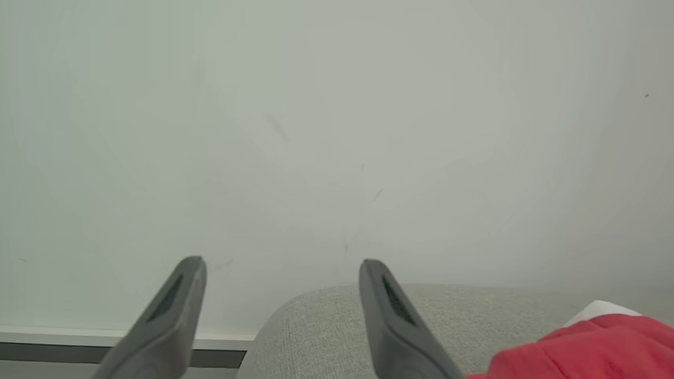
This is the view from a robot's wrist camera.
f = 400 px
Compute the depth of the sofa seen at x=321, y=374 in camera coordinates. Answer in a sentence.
By my estimate, the sofa seen at x=321, y=374 is 251 mm from the camera.
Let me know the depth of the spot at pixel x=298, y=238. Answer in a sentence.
In this image, the depth of the spot at pixel x=298, y=238 is roughly 576 mm.
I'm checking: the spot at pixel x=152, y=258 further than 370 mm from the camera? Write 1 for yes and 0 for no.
1
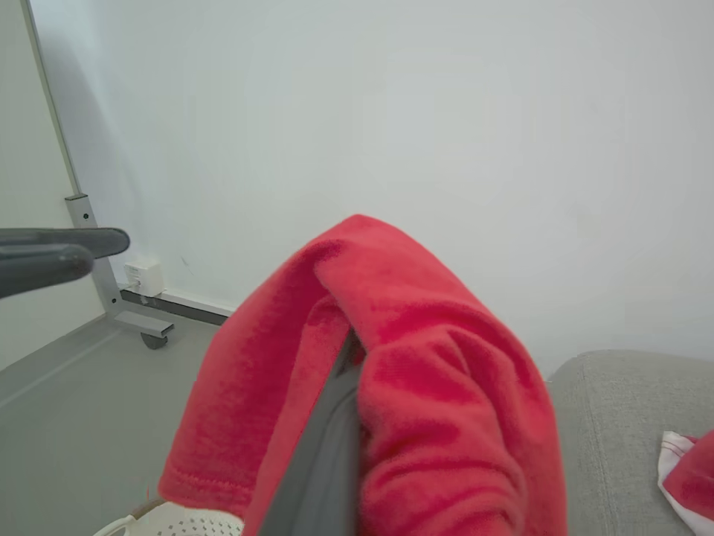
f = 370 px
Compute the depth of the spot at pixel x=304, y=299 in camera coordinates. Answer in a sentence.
By my estimate, the spot at pixel x=304, y=299 is 105 mm from the camera.
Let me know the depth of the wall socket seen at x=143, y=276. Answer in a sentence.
In this image, the depth of the wall socket seen at x=143, y=276 is roughly 996 mm.
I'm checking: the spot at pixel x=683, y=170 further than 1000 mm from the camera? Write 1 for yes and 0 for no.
0
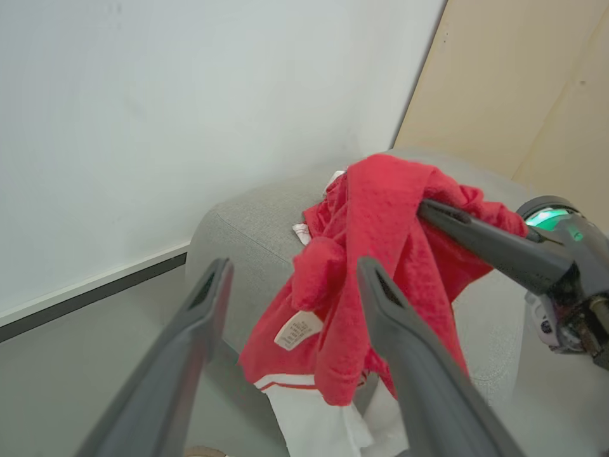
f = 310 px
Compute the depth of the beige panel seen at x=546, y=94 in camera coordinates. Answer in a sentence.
By my estimate, the beige panel seen at x=546, y=94 is 1223 mm from the camera.
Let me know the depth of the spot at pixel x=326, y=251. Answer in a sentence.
In this image, the depth of the spot at pixel x=326, y=251 is roughly 150 mm.
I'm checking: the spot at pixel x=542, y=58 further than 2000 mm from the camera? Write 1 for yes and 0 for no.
0
